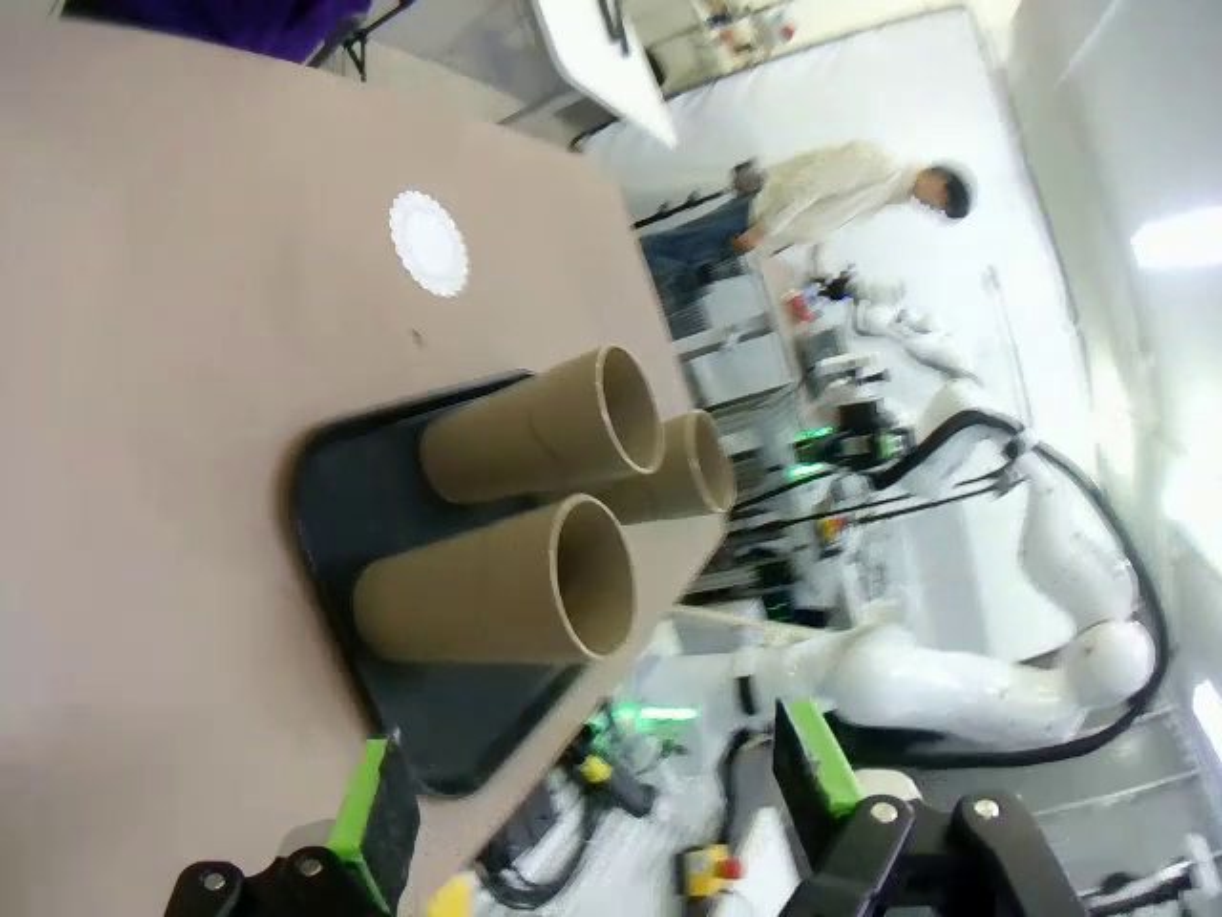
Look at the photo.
Query: The cup near (531, 587) width in mm?
Result: 72 millimeters
Query: What's the 3D distance the white coaster near (430, 247) to the tray near (363, 501) in mm?
Result: 241 millimeters
